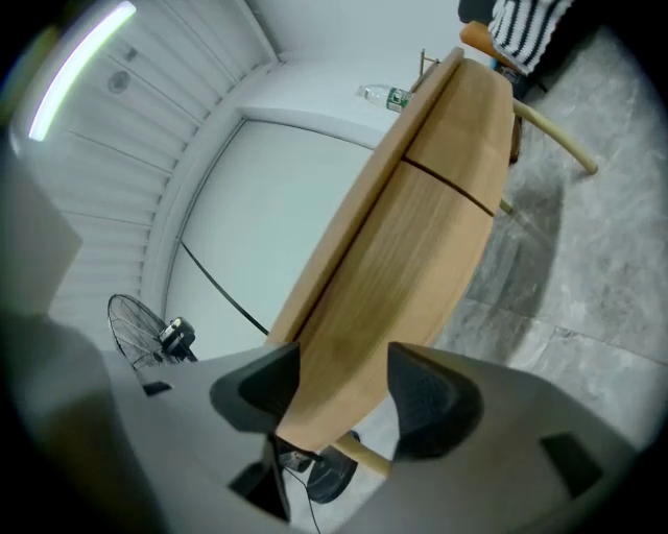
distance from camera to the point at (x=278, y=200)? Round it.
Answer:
Close to 1.26 metres.
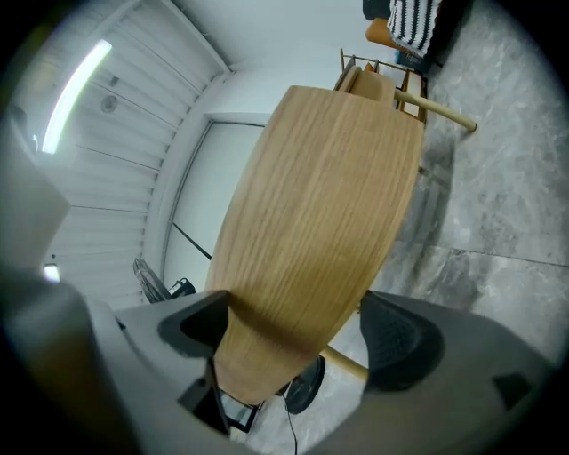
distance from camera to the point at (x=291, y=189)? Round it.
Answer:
Close to 0.07 metres.
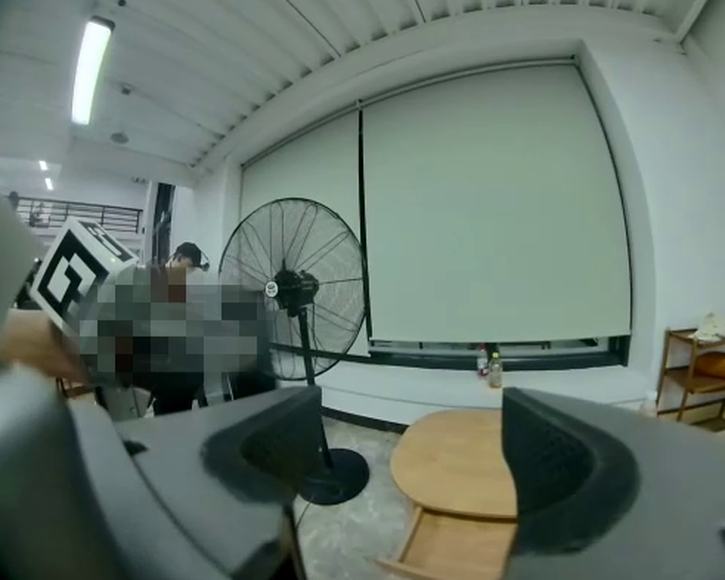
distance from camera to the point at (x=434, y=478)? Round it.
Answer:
Close to 0.55 metres.
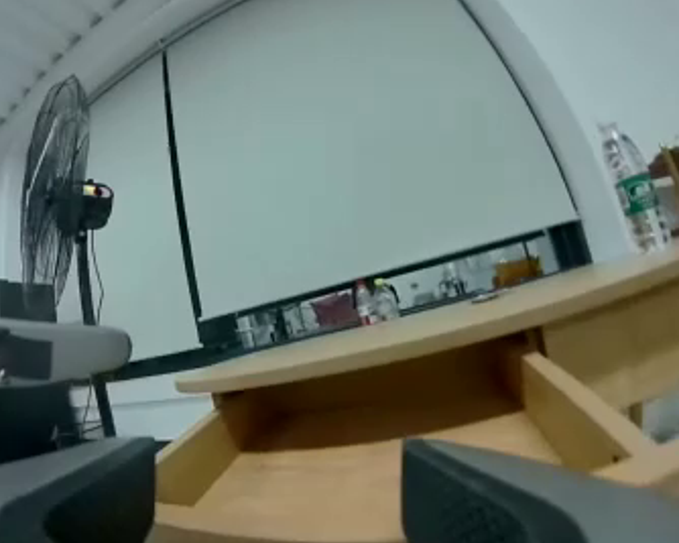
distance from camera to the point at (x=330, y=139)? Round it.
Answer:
Close to 1.41 metres.
